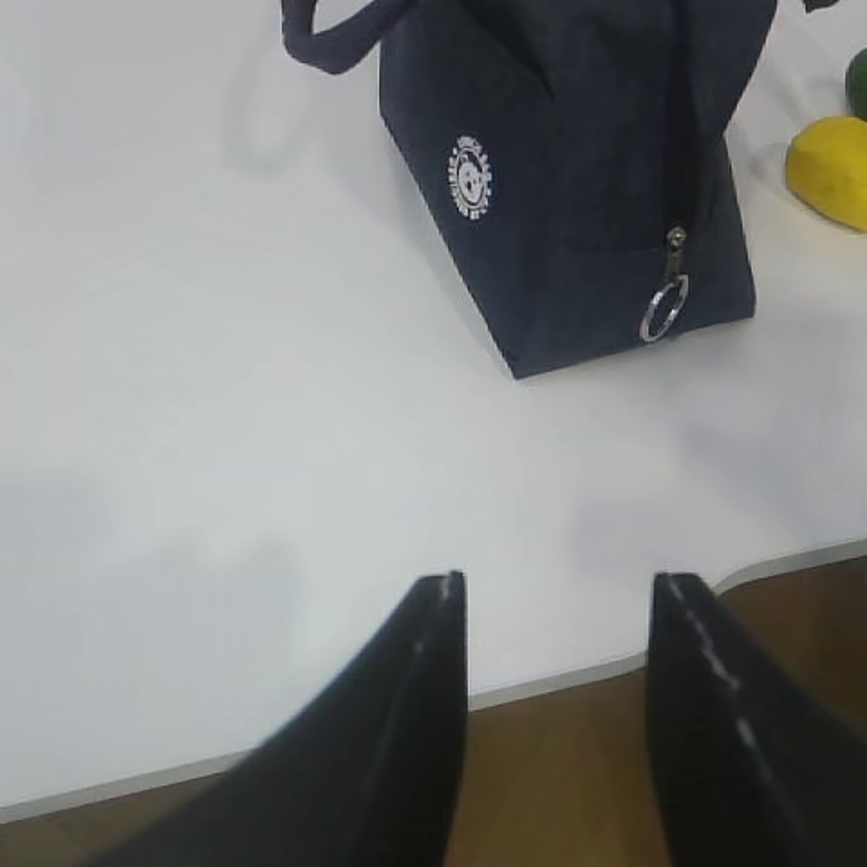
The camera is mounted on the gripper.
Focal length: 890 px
Q1. What's the horizontal offset of the small round white logo from the tool tip in this view (cm)? No need to be exact. Tell me briefly.
A1. I'd say 3 cm to the left.

Q2. Would the small round white logo remain out ahead of the end effector after it moves 14 cm forward? Reply YES or NO.
A2. YES

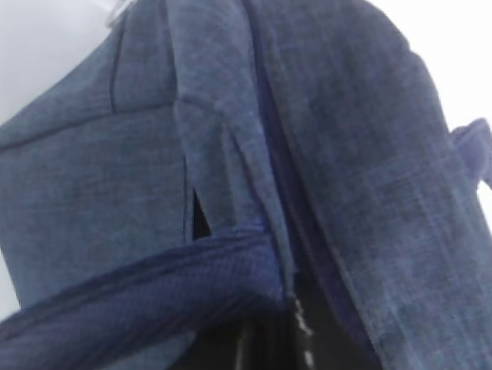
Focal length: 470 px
Q3. What's the horizontal offset of the handle seen at (101, 326) from the tool tip in this view (cm)? No need to be exact. Tell me briefly.
A3. I'd say 3 cm to the left.

